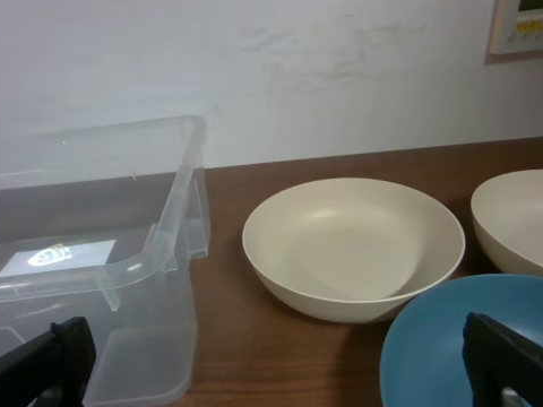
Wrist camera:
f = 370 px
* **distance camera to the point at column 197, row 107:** 57.4 cm
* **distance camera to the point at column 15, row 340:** 20.6 cm
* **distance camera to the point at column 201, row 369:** 28.5 cm
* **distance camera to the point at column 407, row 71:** 55.5 cm
